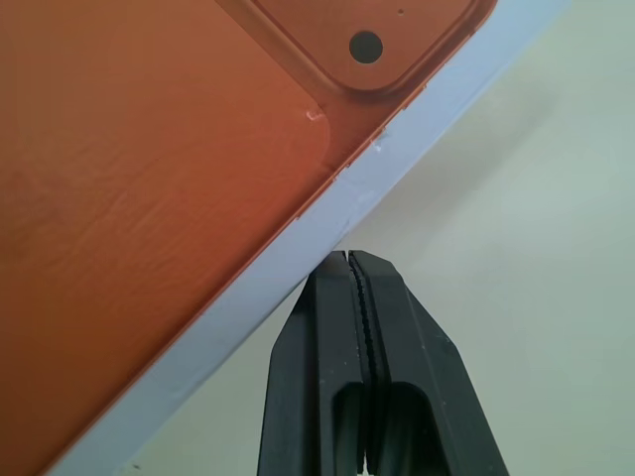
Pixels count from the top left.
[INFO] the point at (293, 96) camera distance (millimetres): 82
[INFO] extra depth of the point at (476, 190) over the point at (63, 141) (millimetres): 57
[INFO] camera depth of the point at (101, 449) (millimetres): 76
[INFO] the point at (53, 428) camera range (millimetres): 76
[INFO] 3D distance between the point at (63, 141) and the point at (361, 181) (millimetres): 61
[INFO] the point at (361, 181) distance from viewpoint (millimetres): 78
